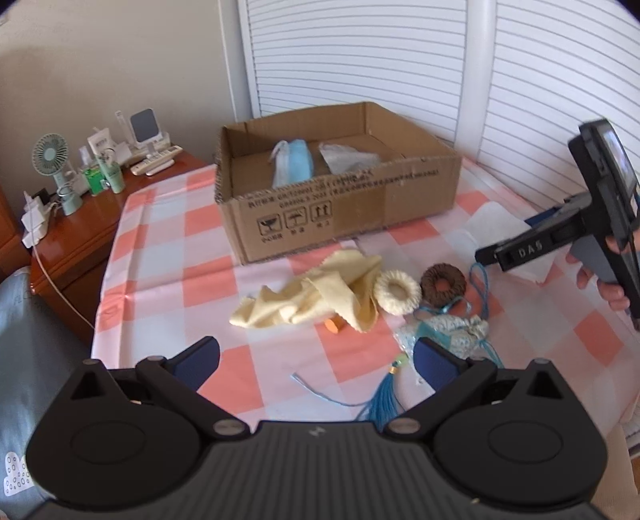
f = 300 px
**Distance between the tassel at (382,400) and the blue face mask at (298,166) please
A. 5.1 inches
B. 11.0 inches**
B

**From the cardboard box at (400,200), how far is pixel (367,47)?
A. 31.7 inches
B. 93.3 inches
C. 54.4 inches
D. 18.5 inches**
D

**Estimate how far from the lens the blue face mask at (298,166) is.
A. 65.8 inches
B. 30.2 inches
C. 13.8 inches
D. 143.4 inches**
C

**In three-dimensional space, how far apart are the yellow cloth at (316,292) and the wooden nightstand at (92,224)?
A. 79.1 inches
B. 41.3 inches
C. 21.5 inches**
C

